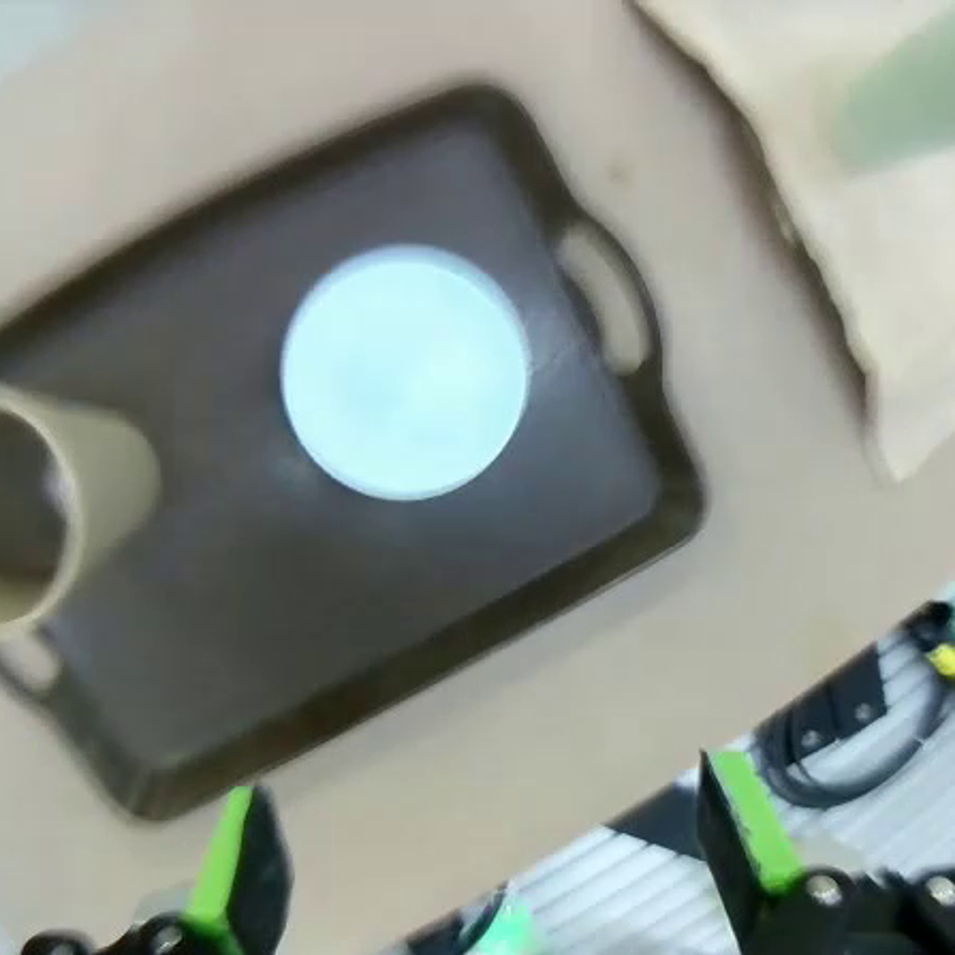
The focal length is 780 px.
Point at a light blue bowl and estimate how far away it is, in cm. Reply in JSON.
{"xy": [406, 342], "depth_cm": 34.9}
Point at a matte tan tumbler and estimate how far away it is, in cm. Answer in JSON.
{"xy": [18, 486], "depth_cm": 35.1}
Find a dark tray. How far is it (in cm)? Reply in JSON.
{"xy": [283, 603], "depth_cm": 40.3}
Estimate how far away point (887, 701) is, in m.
0.709
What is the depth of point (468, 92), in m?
0.366
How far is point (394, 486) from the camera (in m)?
0.355
